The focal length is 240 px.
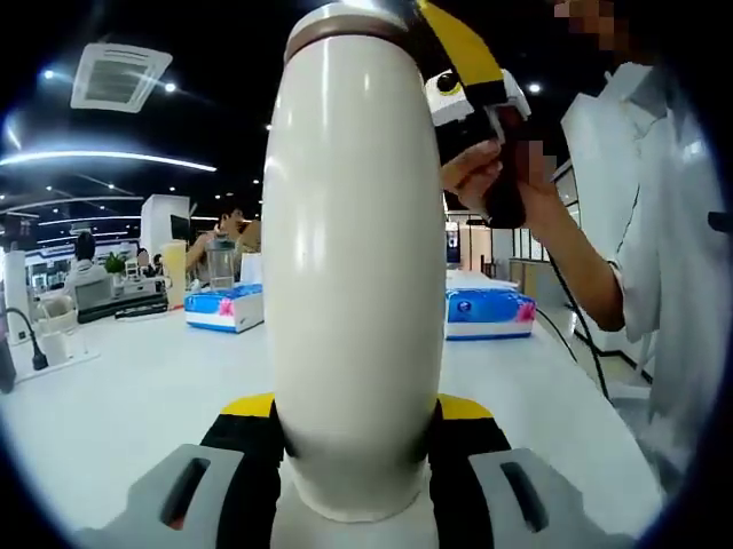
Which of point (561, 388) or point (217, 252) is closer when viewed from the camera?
point (561, 388)

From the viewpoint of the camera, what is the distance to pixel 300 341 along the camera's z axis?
0.208 ft

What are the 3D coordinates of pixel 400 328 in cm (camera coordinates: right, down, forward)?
(0.9, 1.2, 6.1)

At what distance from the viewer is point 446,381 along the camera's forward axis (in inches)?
7.87

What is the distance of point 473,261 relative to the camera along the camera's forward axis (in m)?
5.251

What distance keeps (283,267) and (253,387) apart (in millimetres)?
180

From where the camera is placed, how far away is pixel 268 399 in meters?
0.090

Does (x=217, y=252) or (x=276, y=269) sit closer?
(x=276, y=269)

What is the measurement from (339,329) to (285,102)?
75 mm

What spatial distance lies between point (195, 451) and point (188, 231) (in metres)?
4.161

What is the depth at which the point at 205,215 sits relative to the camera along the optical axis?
15.815ft

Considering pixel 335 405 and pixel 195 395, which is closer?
pixel 335 405

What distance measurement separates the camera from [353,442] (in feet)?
0.204

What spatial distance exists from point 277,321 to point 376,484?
0.069 meters

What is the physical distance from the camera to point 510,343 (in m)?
0.268

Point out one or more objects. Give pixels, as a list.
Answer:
- white table (138, 389)

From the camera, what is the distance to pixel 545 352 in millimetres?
223

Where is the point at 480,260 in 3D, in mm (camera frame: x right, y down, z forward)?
(2673, -557, 5206)
